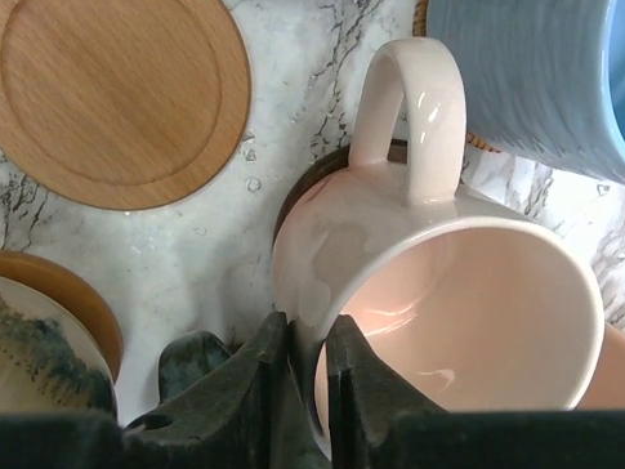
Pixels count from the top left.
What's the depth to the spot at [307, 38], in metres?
Close to 0.188 m.
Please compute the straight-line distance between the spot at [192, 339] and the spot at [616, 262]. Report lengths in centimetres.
About 21.9 cm.
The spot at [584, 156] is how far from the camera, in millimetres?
Estimated at 137 mm.
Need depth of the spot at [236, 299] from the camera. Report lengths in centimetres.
The camera is 22.1 cm from the spot at [236, 299].
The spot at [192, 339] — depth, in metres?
It's 0.165 m away.
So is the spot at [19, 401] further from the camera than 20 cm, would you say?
No.
